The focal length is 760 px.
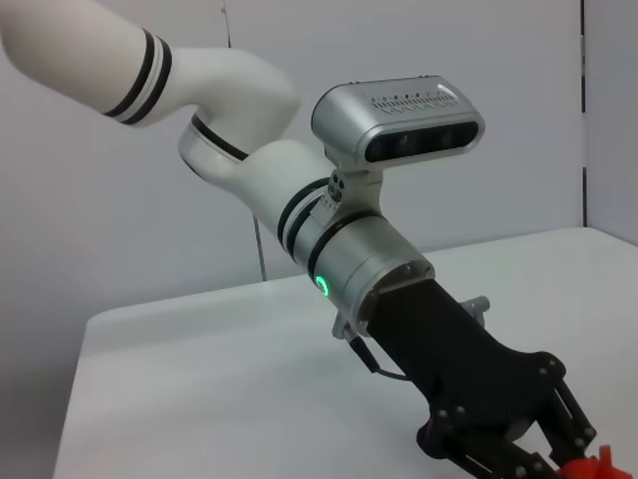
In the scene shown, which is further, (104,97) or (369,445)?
(369,445)

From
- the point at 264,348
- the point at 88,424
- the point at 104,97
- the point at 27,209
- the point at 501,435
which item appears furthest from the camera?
the point at 27,209

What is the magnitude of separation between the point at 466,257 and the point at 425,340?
49.6cm

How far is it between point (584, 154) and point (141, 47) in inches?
24.93

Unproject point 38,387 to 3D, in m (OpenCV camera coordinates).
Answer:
(-0.308, 0.164, 0.862)

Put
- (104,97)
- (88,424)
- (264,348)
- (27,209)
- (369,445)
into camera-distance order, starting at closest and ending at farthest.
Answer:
1. (104,97)
2. (369,445)
3. (88,424)
4. (264,348)
5. (27,209)

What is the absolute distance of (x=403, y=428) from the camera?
53.2 centimetres

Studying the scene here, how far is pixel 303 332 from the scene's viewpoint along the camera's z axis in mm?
715

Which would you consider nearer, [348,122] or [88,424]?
[348,122]

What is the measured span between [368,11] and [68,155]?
350 mm

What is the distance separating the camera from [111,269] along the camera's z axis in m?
0.847

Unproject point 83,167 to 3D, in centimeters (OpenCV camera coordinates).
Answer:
(-24.4, -7.4, 81.2)

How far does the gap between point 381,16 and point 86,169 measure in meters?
0.353

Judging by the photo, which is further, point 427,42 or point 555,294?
point 427,42

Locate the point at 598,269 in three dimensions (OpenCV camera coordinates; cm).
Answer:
(29.2, 3.2, 78.4)

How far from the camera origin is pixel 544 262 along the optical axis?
32.47 inches

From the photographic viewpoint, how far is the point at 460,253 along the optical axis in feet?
2.921

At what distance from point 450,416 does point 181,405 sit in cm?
30.4

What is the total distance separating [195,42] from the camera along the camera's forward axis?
0.801m

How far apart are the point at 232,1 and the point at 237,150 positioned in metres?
0.346

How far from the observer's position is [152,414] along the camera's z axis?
596mm

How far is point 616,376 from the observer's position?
56.6cm

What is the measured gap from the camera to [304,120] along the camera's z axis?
2.770ft
